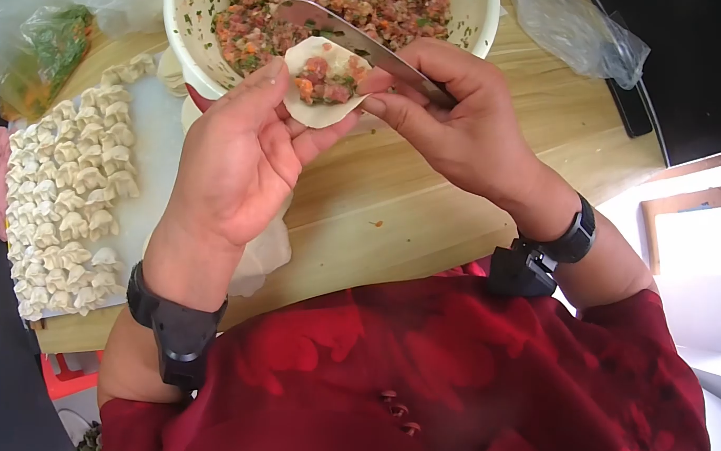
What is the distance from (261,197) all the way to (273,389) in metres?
0.128

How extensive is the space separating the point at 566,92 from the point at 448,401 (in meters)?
0.406

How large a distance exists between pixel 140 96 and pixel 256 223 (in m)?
0.295

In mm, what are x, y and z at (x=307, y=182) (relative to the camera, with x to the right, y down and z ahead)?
(-56, -45, 334)

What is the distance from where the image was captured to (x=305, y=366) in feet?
0.692

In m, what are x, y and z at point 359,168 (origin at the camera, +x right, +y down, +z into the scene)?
(-0.001, -0.060, 0.341)

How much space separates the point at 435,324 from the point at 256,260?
188 millimetres

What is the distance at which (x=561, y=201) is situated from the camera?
0.645ft

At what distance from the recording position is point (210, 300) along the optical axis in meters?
0.197

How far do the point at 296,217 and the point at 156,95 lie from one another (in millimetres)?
240

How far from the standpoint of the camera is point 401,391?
199 mm

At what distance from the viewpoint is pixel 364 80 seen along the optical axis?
0.187 m

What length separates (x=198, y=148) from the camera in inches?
6.11

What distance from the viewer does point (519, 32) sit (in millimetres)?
352

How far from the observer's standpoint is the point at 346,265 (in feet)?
1.116

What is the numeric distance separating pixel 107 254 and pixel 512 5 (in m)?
0.623

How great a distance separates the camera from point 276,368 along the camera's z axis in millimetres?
209

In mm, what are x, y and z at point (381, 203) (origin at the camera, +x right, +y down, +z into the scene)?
(23, -23, 344)
